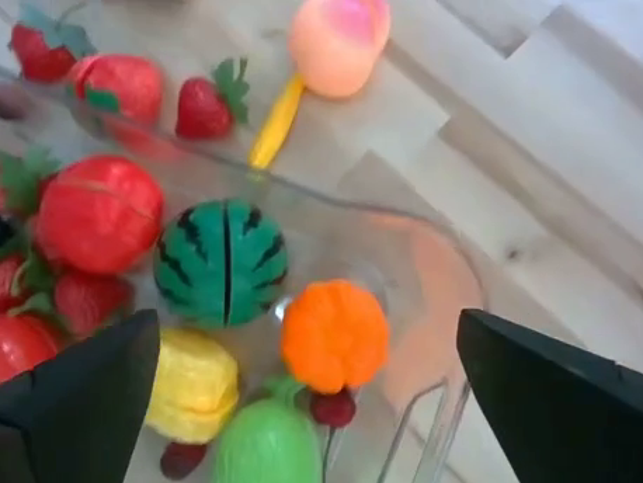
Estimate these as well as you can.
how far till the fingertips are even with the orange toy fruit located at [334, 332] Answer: Approximately 8.2cm
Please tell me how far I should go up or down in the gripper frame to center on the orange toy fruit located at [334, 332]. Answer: Down by 5.0cm
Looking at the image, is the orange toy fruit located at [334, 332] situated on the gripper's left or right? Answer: Right
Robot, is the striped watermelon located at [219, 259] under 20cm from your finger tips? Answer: Yes
